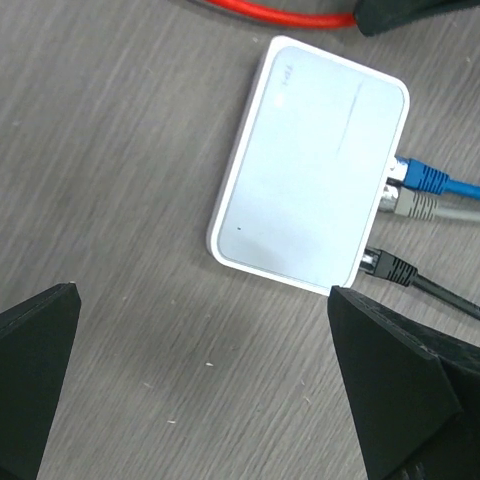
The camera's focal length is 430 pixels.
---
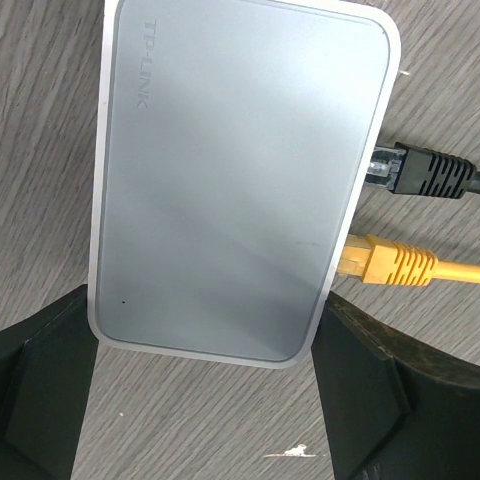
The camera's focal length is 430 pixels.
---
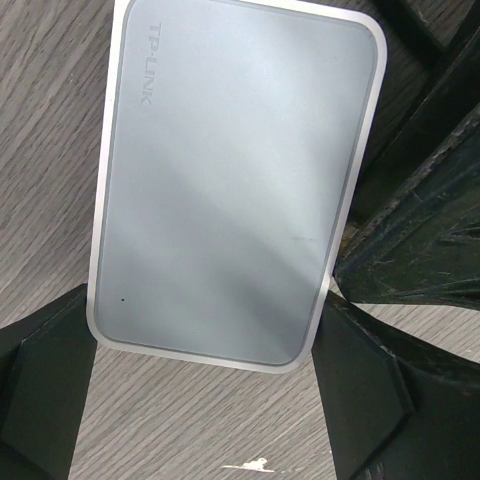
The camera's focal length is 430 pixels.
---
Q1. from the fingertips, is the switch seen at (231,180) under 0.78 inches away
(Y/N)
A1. N

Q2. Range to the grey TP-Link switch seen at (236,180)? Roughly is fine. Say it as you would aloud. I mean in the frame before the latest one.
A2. five inches

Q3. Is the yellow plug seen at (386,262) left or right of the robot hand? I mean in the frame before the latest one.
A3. right

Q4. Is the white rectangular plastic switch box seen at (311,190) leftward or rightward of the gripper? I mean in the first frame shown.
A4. right

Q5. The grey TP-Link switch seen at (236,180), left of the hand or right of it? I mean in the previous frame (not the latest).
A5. right

